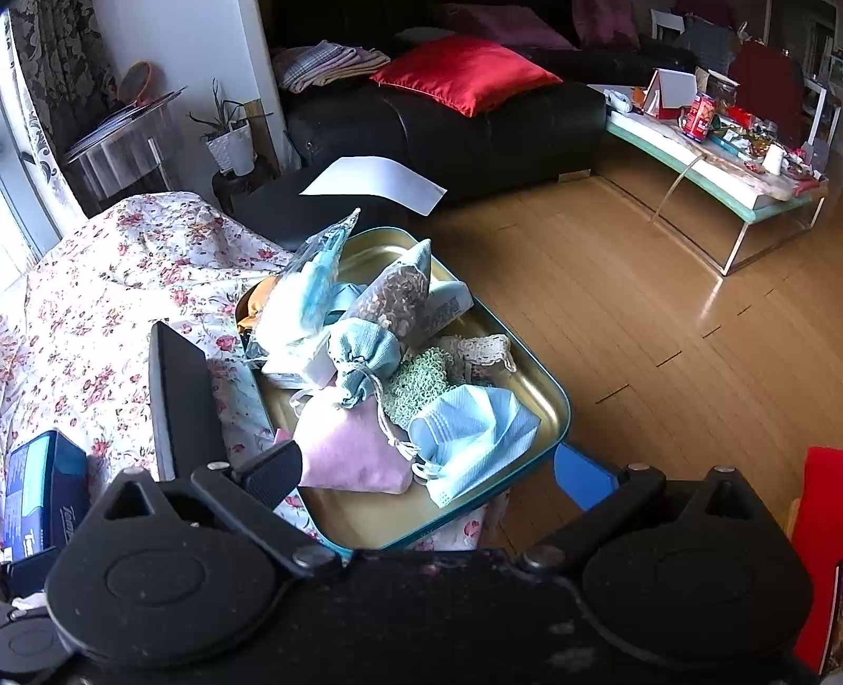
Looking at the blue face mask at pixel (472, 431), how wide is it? Roughly 7.6 cm.
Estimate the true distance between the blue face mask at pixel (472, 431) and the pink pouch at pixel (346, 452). Looks like 7.7 cm.
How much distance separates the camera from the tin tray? Approximately 24.3 cm.
